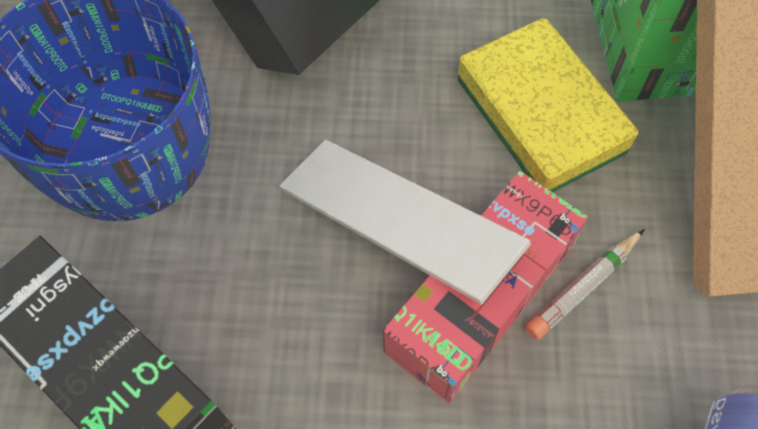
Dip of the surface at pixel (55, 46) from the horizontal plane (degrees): 85
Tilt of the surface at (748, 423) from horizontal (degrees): 52
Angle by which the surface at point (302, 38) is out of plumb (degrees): 35
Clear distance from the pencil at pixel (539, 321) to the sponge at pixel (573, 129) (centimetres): 4.5
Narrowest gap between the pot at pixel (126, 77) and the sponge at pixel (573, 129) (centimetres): 15.0
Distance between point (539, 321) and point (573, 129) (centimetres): 11.4
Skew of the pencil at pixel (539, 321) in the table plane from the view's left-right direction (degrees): 41
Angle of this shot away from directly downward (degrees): 26
